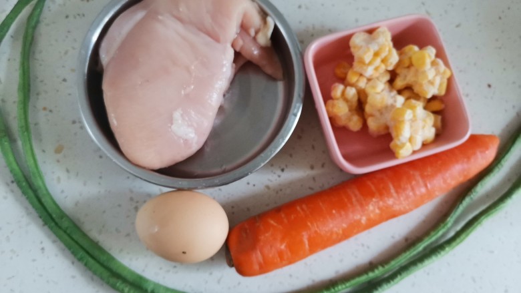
(1) Roughly how long would you say the orange carrot is? Reply in plain English.
Solution: My estimate is 7.3 inches.
(2) Width across the square pink bowl at pixel [361, 141], please. Reply in plain English.
Solution: Probably around 4.3 inches.
(3) Teleop here, how wide is the orange carrot so I can set the jaws? Reply in plain English.
Solution: About 1.3 inches across.
